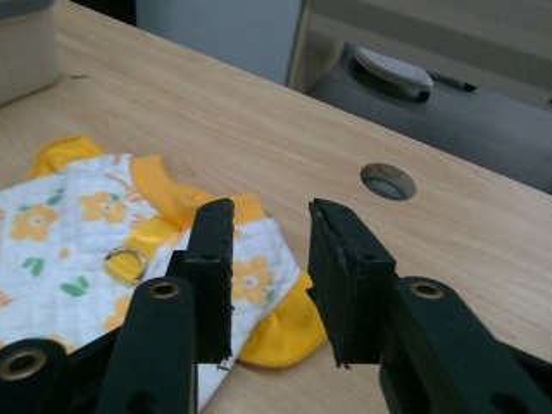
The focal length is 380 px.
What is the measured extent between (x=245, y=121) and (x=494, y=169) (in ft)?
4.242

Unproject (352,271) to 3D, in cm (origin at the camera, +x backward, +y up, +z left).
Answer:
(-7.7, -1.3, -1.5)

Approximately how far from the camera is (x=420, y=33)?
1.156 m

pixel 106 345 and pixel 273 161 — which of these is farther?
pixel 273 161

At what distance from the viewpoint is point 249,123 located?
36.7 cm

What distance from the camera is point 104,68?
0.396m

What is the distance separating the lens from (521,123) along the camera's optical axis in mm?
1676

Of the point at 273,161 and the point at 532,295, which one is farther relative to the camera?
the point at 273,161

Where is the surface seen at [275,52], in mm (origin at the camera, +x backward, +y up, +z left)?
(-1353, 556, 6)

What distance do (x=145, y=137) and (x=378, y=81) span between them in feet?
5.332

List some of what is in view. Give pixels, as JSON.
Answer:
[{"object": "small metal ring", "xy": [125, 257]}]

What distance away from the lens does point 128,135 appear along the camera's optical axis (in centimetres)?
32.2

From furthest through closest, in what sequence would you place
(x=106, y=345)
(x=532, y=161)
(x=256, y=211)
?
(x=532, y=161) → (x=256, y=211) → (x=106, y=345)

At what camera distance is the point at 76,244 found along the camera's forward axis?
0.212 meters

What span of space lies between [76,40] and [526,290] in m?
0.517

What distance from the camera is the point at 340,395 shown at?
200 mm

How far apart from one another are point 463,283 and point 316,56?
1.398 m

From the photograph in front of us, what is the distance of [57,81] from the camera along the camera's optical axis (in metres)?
0.363
